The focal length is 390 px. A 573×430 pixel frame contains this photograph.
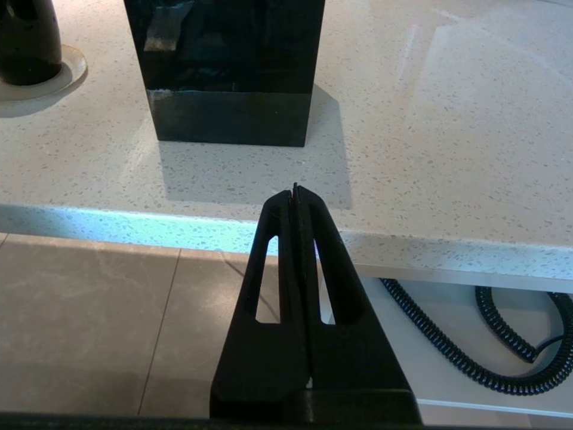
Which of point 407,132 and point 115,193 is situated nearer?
point 115,193

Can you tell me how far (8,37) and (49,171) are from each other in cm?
14.7

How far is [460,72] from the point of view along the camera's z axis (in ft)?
1.328

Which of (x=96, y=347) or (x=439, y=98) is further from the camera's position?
(x=96, y=347)

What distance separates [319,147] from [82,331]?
36.87 inches

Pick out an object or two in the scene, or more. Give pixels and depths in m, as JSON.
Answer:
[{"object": "black tissue box", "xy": [227, 65], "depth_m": 0.272}, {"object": "black cup", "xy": [6, 39], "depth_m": 0.331}]

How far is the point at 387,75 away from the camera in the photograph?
0.399 metres

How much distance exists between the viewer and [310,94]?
0.941ft

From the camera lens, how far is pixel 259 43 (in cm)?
25.9

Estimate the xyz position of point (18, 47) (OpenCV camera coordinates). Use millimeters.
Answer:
(-251, -157, 340)

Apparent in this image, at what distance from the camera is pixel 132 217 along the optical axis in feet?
0.883

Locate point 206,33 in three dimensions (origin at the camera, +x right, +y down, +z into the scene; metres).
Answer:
(-0.054, -0.122, 0.254)

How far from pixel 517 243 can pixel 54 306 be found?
1.117 metres

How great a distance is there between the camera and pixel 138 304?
1032 mm

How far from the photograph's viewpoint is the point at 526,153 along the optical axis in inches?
12.99

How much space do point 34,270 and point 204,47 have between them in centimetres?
111.8

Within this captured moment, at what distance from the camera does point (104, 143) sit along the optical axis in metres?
0.316

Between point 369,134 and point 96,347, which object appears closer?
point 369,134
